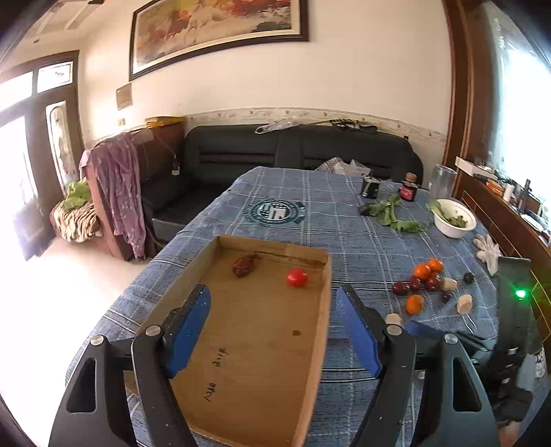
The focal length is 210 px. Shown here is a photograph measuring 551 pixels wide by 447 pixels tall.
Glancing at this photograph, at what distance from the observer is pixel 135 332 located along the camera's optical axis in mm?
227

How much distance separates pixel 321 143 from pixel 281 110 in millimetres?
468

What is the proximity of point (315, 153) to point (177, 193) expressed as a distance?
1.018 meters

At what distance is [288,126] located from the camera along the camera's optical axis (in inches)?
54.01

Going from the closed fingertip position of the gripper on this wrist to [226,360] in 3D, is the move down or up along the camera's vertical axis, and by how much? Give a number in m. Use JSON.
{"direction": "down", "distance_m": 0.119}

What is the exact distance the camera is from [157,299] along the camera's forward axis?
0.283m

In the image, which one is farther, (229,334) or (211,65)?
(211,65)

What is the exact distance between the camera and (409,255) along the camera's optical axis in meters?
0.379

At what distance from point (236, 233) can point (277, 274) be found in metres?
0.143

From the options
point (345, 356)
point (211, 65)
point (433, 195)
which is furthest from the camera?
point (211, 65)

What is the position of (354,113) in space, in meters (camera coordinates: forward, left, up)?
(1.352, -0.611, 0.896)

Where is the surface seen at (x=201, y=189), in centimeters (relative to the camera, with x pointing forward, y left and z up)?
(153.1, 55.2, 31.2)

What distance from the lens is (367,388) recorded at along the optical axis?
0.181 meters

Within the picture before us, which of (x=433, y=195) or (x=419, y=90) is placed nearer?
(x=433, y=195)

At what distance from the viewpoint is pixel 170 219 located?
120.1 centimetres

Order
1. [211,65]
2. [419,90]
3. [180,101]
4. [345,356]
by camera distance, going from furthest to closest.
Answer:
1. [180,101]
2. [211,65]
3. [419,90]
4. [345,356]

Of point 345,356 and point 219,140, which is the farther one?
point 219,140

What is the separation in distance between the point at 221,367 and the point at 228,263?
19.0 centimetres

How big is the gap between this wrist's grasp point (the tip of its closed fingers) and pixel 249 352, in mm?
150

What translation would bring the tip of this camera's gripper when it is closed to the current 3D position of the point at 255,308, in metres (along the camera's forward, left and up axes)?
(0.154, 0.026, -0.075)

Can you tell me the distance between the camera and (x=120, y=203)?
1.142 metres

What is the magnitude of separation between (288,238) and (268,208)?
0.442 feet

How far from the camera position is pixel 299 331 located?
0.253 meters

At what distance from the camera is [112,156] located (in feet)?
3.303

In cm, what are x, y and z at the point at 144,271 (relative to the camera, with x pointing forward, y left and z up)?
(33.7, 24.1, -7.6)

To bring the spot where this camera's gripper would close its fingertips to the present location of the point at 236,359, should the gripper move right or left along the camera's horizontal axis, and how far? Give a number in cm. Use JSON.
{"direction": "left", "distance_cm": 4.5}

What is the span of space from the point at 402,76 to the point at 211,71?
5.151 ft
